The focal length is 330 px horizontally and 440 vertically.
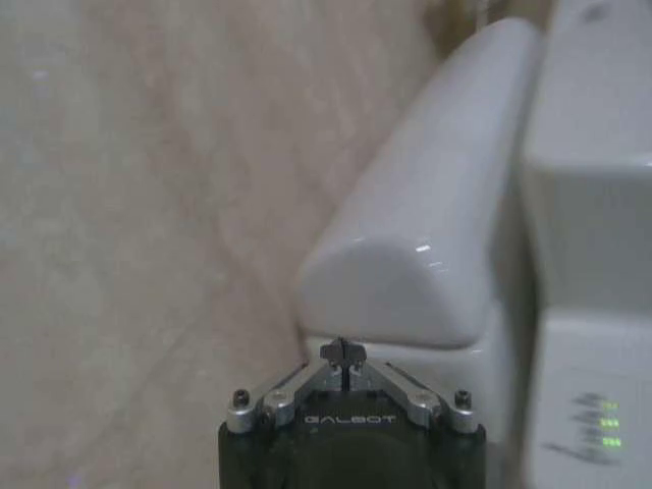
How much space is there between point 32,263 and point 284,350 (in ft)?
0.742

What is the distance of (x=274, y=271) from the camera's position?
37.5 cm

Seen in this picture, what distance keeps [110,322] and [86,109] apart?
0.127m

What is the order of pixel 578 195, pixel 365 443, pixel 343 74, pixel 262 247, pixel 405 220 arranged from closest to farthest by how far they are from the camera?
pixel 365 443 < pixel 578 195 < pixel 405 220 < pixel 262 247 < pixel 343 74

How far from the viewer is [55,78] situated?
0.247m

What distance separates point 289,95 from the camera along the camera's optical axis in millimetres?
422

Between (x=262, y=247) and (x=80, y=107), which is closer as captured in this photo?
(x=80, y=107)

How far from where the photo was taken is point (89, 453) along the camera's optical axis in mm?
239

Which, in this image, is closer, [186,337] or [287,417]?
[287,417]

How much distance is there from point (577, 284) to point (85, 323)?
1.099ft

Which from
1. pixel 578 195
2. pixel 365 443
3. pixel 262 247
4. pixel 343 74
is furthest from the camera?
pixel 343 74

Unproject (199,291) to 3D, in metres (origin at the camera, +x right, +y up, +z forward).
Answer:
(-0.122, -0.030, 0.310)

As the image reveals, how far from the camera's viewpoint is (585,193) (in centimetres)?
17.8

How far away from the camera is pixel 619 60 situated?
22.4 cm

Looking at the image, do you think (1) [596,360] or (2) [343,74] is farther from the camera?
(2) [343,74]

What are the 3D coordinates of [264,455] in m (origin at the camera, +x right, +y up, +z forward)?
(-0.021, -0.050, 0.106)

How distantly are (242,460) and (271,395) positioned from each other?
2.5 cm

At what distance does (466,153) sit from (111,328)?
0.315 metres

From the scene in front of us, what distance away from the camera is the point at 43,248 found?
23.2cm

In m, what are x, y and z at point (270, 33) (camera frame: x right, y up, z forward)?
(-0.074, 0.201, 0.410)

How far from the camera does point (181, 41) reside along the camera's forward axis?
32.3 centimetres

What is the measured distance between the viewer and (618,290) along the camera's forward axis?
189 mm

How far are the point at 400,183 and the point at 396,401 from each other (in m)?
0.184
